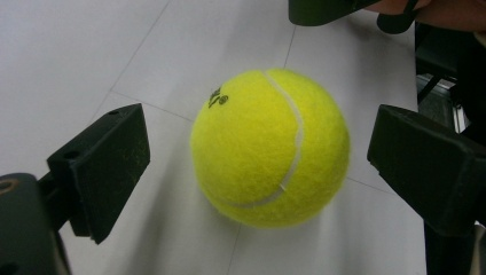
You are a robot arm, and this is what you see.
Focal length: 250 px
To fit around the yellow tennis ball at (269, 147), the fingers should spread 2.3 in.
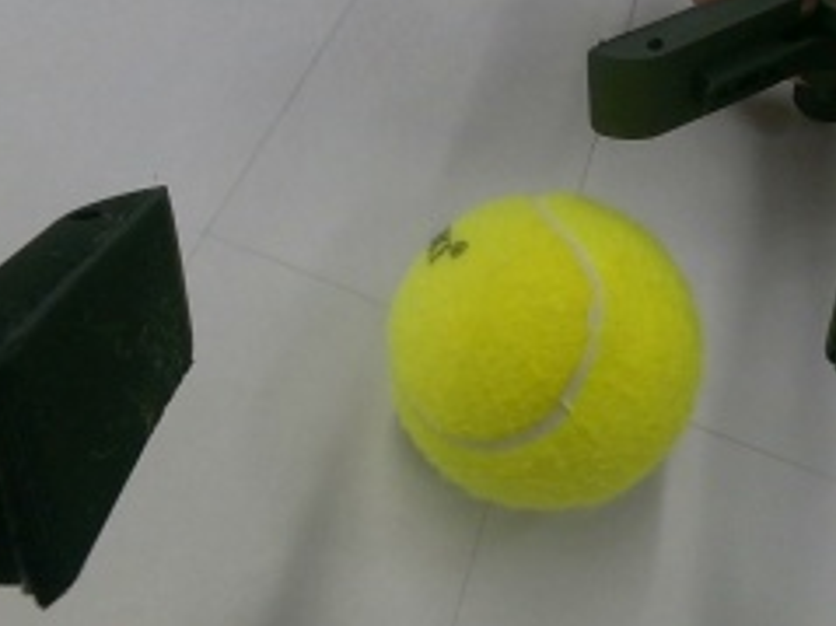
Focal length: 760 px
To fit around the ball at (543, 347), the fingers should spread 2.4 in.
